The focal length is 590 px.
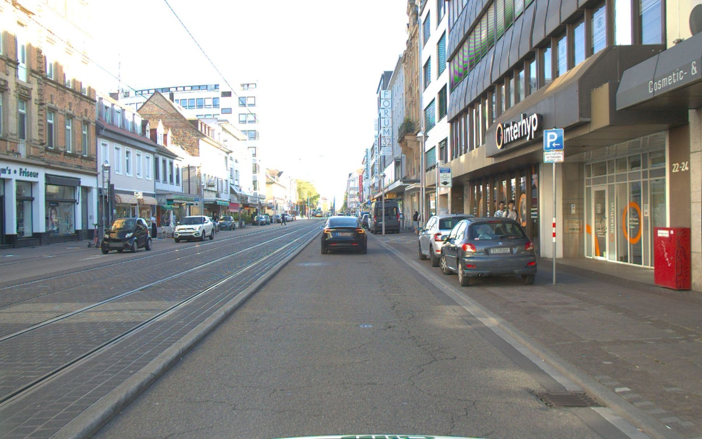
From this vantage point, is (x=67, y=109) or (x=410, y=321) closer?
(x=410, y=321)

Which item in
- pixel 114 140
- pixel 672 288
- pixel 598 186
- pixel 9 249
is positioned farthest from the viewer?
pixel 114 140

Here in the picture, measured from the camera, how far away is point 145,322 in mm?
8334

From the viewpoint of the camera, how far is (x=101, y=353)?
6388mm

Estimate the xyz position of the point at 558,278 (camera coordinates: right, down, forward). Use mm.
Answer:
(4685, 1377, 13719)

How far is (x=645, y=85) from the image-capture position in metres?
9.71

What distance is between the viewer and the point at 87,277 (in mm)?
14721

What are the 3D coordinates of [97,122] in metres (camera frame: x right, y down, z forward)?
(-17.74, -6.11, 40.34)

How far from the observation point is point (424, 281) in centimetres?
1397

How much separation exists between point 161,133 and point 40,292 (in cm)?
4822

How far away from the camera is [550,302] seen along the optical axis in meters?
10.1

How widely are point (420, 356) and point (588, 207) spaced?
570 inches

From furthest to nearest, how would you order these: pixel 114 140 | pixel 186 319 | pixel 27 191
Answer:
pixel 114 140
pixel 27 191
pixel 186 319

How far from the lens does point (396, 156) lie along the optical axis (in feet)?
226

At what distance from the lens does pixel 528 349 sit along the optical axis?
7.11 meters

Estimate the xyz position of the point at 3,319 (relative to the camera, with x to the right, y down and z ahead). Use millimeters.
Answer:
(-5247, 1456, 8758)

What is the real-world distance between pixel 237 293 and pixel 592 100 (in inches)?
308

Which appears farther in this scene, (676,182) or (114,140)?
(114,140)

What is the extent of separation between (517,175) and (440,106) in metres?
18.3

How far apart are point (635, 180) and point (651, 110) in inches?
224

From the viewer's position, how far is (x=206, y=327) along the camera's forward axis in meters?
7.76

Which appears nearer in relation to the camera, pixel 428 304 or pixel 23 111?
pixel 428 304

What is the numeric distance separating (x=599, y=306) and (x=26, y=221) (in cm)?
3157
